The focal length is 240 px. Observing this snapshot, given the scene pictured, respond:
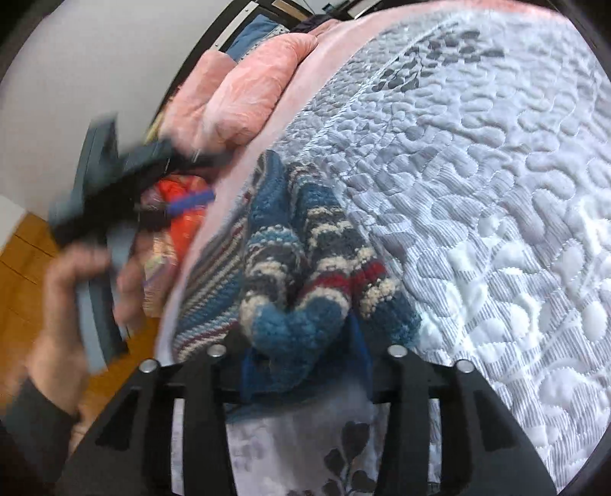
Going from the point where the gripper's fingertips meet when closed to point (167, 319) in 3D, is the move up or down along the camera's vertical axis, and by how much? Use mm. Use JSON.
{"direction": "down", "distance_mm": 235}

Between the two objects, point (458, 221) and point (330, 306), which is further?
point (458, 221)

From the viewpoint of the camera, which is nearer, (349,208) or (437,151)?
(437,151)

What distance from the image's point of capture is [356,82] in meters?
0.297

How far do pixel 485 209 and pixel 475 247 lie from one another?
25 mm

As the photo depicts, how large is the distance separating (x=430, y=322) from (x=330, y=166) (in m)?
0.209

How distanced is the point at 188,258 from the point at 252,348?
830 millimetres

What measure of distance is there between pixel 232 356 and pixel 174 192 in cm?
102.5

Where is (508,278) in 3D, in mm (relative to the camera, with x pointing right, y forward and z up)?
(114, 97, -15)

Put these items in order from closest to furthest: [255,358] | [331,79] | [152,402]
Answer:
[152,402] < [255,358] < [331,79]

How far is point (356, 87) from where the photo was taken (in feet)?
0.955

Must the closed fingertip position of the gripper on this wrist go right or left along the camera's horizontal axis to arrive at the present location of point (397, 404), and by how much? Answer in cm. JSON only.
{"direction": "right", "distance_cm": 2.4}

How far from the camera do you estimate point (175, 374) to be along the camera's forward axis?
0.064m

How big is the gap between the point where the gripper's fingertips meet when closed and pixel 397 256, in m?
0.078

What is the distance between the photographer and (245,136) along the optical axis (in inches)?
25.58

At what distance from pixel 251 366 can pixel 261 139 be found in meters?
0.614

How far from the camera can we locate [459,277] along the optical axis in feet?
0.401

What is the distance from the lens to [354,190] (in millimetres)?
220

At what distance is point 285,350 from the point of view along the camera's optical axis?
80 millimetres

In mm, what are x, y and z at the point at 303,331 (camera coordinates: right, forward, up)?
(-2, 82, -29)

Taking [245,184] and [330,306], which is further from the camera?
[245,184]

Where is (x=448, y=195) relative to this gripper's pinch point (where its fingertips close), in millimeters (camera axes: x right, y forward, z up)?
(96, 9, 75)

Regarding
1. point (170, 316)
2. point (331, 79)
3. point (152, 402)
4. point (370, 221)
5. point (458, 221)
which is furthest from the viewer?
point (170, 316)

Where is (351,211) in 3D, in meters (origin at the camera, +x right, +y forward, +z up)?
(0.041, 0.213, 0.038)

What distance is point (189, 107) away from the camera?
0.761 metres

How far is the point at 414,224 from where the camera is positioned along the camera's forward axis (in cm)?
15.6
